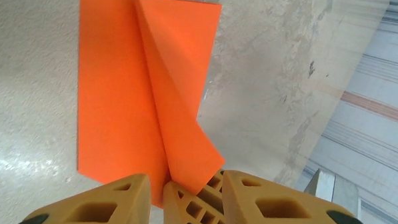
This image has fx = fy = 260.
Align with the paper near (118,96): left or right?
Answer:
left
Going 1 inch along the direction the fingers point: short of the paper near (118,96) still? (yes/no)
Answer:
yes
